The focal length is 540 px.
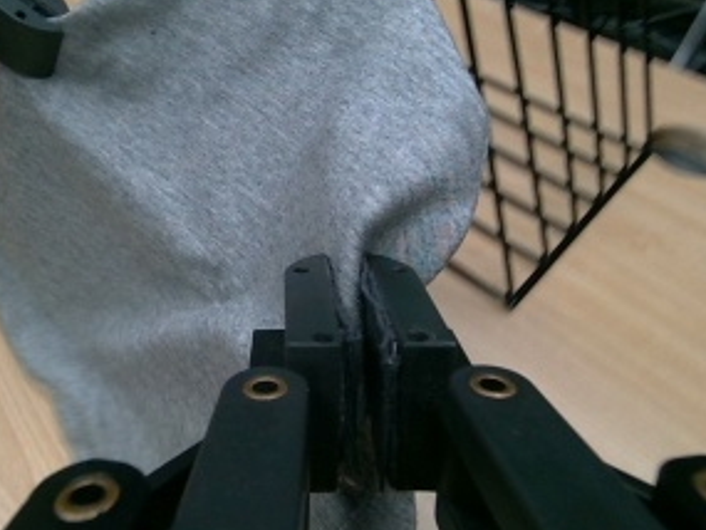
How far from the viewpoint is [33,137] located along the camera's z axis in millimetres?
177

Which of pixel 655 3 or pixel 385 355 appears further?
pixel 655 3

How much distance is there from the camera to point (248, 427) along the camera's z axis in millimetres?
61

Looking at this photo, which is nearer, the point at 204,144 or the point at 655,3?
the point at 204,144

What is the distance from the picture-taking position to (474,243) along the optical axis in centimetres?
29.6

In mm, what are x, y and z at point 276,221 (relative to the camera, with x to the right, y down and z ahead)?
(-23, -13, 159)

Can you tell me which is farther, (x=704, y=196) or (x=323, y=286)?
(x=704, y=196)

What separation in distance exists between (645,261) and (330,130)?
22.0 cm

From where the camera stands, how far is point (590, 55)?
36.4cm

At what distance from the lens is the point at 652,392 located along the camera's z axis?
248 mm

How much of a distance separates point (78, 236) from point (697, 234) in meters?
0.311

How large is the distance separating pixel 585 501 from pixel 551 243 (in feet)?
0.855

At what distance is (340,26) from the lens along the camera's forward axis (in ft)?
0.546

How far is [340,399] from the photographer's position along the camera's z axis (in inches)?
3.10

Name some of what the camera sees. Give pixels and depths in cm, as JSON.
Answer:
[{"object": "fabric", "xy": [234, 152], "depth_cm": 16.9}]

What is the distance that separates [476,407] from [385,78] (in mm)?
109

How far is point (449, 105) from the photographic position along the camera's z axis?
13.9 centimetres

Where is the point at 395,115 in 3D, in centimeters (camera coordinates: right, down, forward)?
(1.0, -3.8, 13.9)
